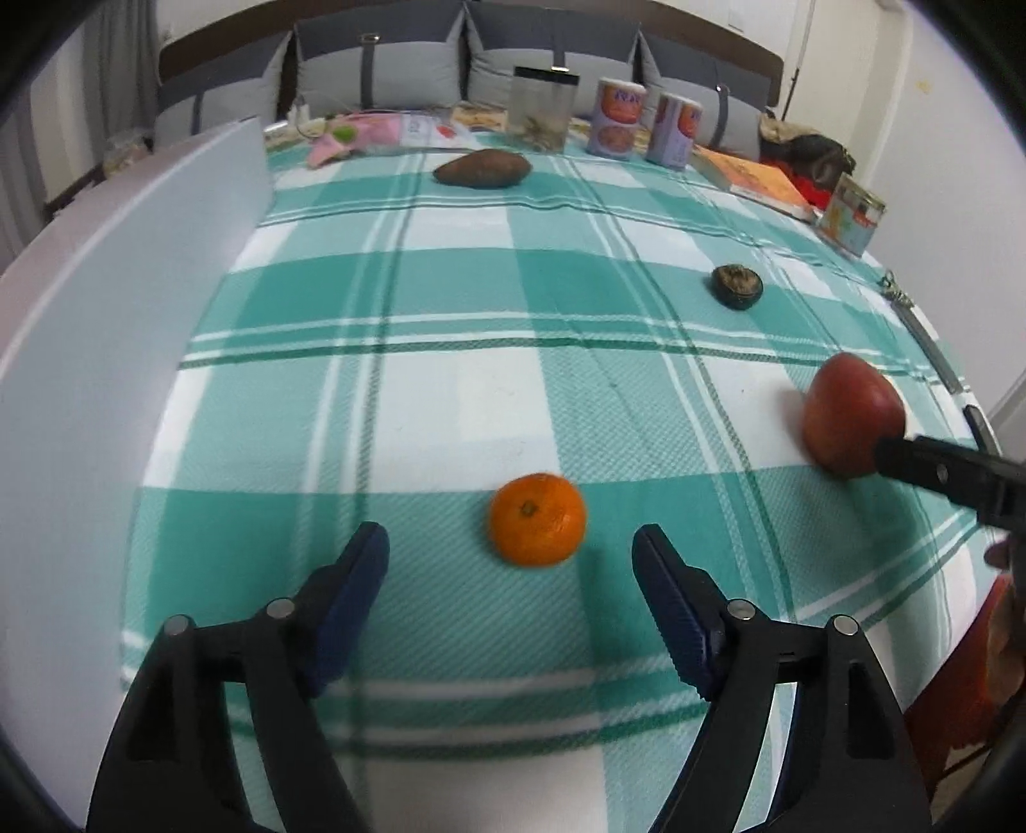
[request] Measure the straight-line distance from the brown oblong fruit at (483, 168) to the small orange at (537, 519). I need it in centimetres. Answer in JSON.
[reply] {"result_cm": 32.2}
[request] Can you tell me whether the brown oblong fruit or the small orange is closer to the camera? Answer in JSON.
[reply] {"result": "small orange"}
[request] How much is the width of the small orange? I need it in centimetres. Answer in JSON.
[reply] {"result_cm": 3.3}
